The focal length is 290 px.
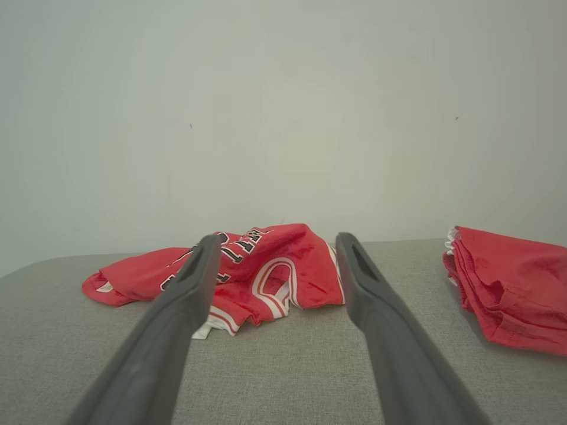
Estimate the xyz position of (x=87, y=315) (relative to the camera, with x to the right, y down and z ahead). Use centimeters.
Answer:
(-26.6, 13.9, 37.9)

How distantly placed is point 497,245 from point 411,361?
1.160 ft

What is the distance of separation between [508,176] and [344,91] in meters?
0.39

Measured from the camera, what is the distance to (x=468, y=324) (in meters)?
0.29

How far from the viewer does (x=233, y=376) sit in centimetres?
26.2

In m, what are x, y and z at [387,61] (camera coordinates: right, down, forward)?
(0.204, -0.298, 0.579)

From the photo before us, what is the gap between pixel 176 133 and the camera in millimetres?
687

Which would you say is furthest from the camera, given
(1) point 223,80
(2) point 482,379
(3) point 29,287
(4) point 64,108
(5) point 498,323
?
(4) point 64,108

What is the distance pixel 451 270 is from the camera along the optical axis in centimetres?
34.3

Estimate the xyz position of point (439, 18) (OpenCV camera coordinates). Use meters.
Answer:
(0.292, -0.365, 0.546)

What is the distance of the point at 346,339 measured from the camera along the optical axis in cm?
28.7

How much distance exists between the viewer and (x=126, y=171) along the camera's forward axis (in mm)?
732

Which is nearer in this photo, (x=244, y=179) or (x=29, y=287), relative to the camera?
(x=29, y=287)

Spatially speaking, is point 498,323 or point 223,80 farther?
point 223,80

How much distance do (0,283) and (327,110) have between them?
2.408 ft

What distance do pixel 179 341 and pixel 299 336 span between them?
25.1 centimetres

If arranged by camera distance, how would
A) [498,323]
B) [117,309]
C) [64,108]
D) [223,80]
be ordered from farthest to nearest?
[64,108] > [223,80] > [117,309] > [498,323]

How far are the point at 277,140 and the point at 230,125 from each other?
112 millimetres

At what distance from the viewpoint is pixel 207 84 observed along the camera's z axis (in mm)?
648

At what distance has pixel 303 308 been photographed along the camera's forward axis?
320 mm

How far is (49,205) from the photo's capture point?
79.6 cm

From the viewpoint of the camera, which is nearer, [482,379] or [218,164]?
[482,379]

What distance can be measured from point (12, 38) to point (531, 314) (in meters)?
1.10
